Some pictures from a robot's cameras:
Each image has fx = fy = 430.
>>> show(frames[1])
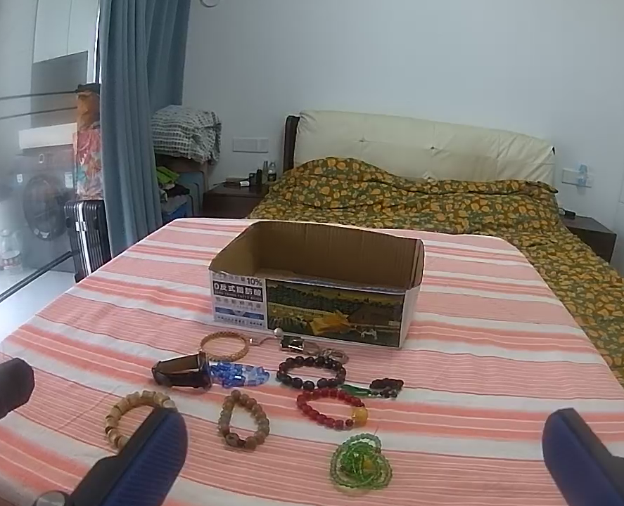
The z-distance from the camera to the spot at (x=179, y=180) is 2.63 m.
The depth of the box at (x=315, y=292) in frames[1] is 0.56 m.
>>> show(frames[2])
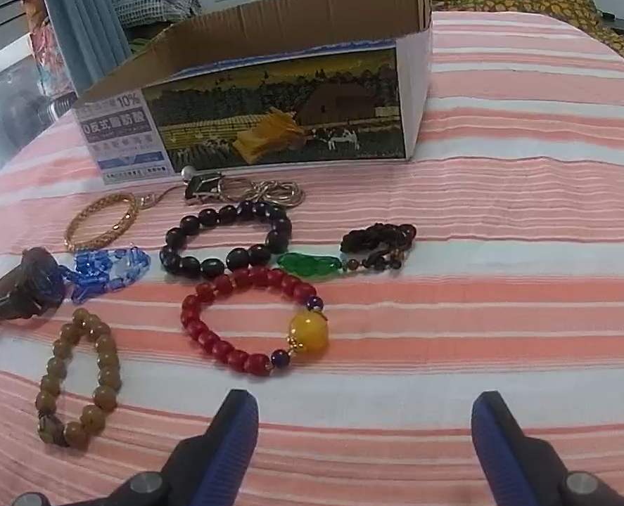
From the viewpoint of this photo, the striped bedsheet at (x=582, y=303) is 0.17 m away.
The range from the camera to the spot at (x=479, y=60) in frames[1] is 2.45 m.
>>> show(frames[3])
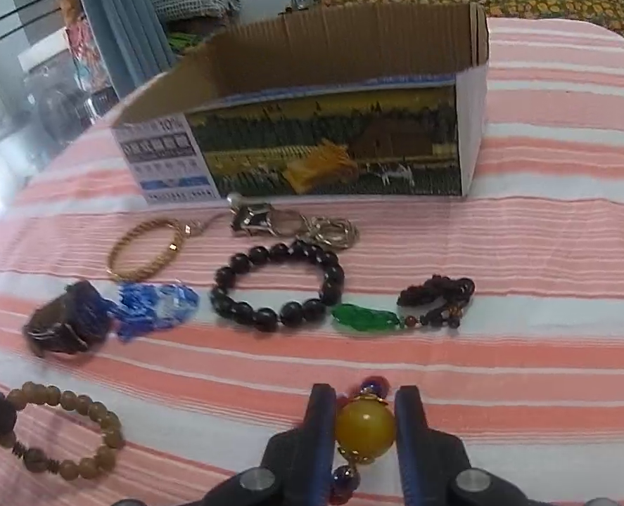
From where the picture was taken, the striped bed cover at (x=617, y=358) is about 0.16 m away.
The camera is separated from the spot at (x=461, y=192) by 0.27 m.
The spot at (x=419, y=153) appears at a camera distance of 0.26 m.
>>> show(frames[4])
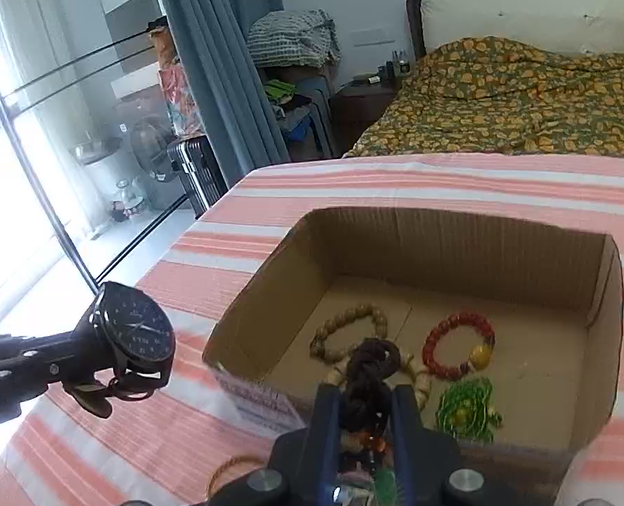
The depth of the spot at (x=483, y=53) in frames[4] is 1.74 m.
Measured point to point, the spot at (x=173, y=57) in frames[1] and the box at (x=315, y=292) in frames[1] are 2.70 m apart.
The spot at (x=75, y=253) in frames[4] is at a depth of 1.63 m.
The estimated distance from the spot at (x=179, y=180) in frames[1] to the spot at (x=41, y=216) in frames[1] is 0.98 m.
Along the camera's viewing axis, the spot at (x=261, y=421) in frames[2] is 0.16 m out.
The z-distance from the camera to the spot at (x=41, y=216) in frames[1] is 2.43 m.
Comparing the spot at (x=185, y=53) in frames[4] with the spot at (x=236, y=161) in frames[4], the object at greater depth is the spot at (x=236, y=161) in frames[4].
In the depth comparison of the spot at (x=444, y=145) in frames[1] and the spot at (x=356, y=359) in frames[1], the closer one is the spot at (x=356, y=359) in frames[1].
